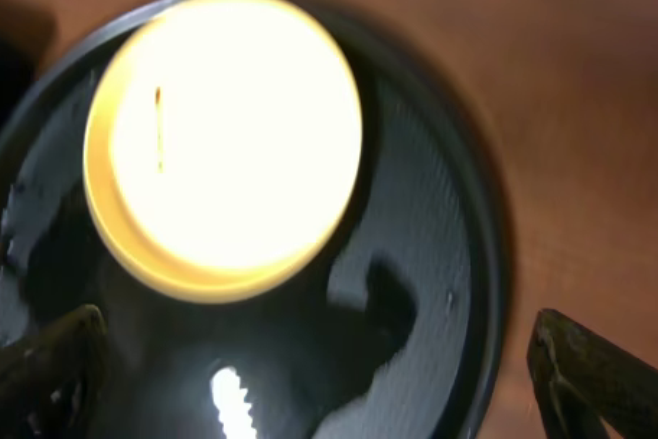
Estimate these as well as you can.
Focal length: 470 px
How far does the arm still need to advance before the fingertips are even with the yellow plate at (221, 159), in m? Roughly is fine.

Approximately 0.21 m.

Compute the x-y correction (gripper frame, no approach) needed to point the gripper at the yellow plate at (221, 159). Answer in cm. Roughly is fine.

You'd move 6 cm left and 5 cm down.

